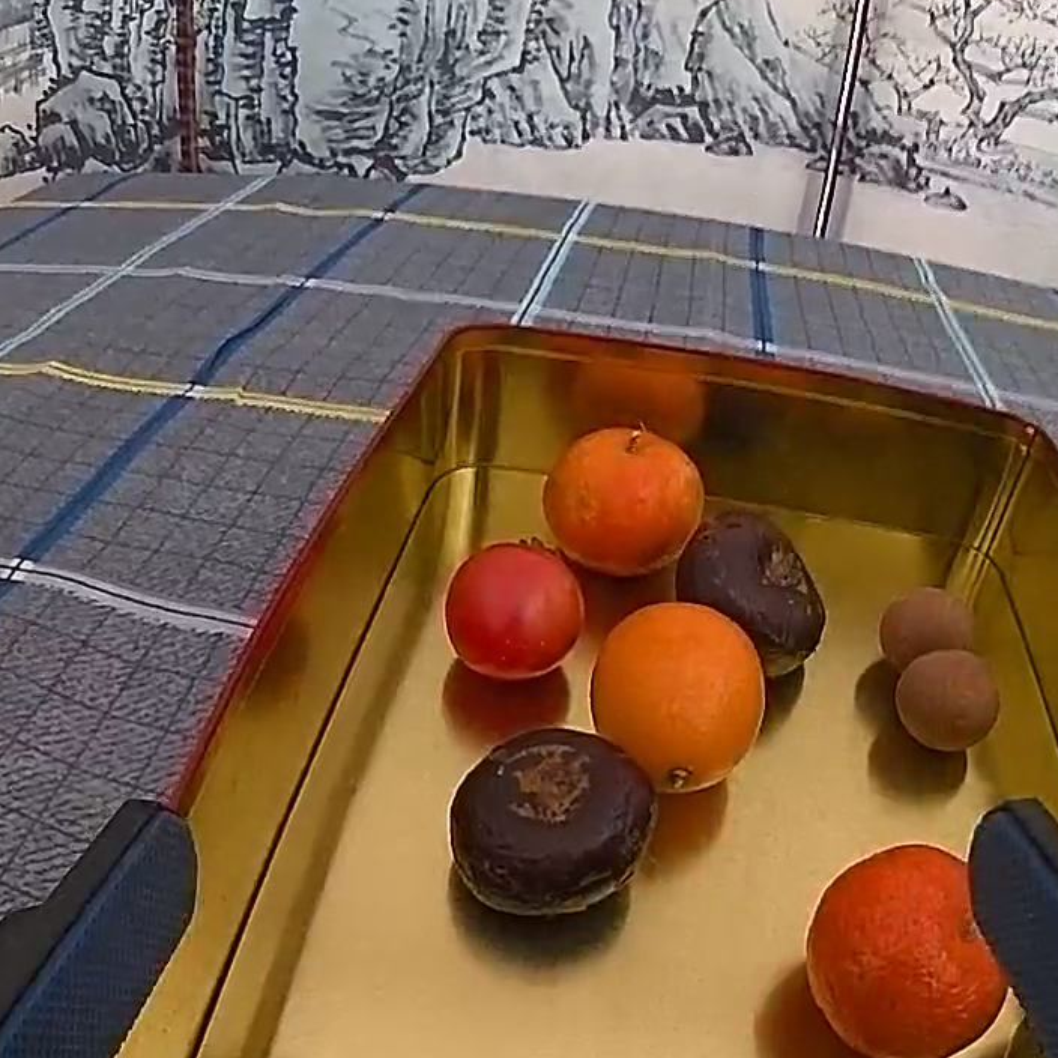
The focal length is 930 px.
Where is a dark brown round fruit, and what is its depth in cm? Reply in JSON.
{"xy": [735, 567], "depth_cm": 20.9}
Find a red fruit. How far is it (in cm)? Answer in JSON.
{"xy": [517, 613], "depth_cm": 19.6}
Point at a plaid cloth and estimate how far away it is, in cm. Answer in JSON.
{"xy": [75, 438], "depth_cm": 27.8}
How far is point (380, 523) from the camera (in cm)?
21.1
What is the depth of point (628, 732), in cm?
17.5
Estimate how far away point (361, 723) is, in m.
0.20
